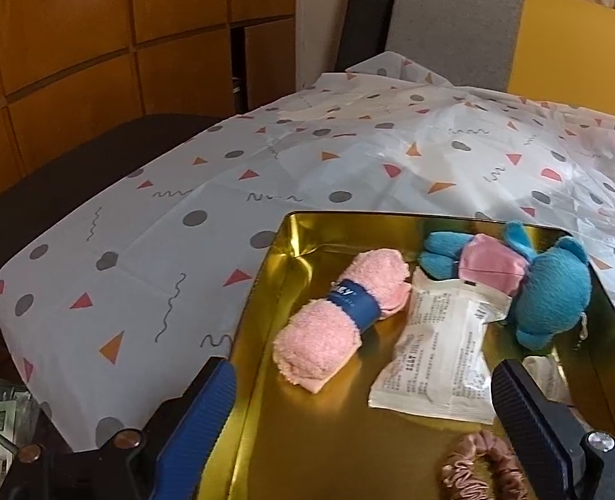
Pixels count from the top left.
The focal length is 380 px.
Does point <108, 62> or point <375, 406> sit farther from the camera?
=> point <108, 62>
Find the distance between point <154, 2> and the camera. I need it in mm. Leave out the unit.
=> 825
Depth estimate for point <487, 312>, please. I need it in mm. Leave out the unit.
=> 254
